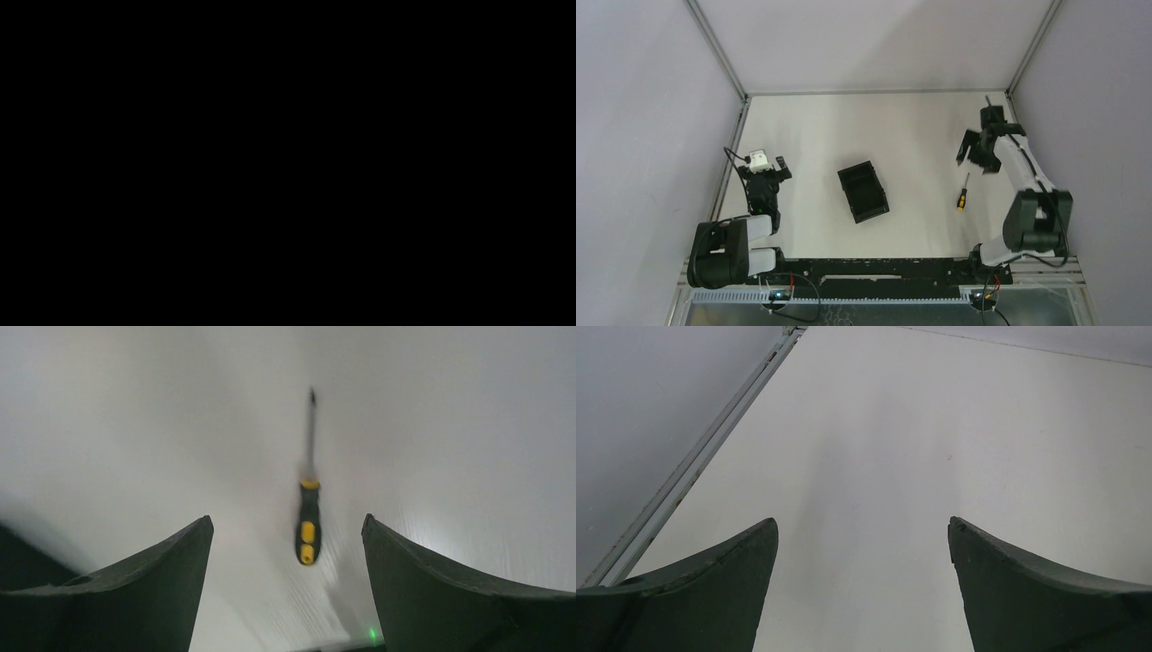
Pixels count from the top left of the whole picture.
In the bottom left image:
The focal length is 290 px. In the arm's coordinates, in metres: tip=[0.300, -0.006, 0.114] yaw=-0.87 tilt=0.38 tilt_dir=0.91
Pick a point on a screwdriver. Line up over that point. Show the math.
Screwdriver: pixel (307, 524)
Where the gripper would land: (298, 446)
Offset right in the image: about 0.011 m
Offset up in the image: about -0.067 m
Image right, in the arm's axes = (cos(yaw), sin(yaw)) = (cos(-0.87), sin(-0.87)) = (0.645, -0.764)
Image up, in the arm's axes = (-sin(yaw), cos(yaw)) = (0.764, 0.645)
Move = offset right * image right + offset up * image up = 0.011 * (0.645, -0.764) + (-0.067) * (0.764, 0.645) = (-0.044, -0.052) m
Target = tip + move = (0.300, -0.006) + (-0.044, -0.052) = (0.256, -0.058) m
Length of the move = sqrt((-0.044)^2 + (-0.052)^2) = 0.068 m
Lined up before the move (within 0.02 m)? 0.068 >= 0.02, so no
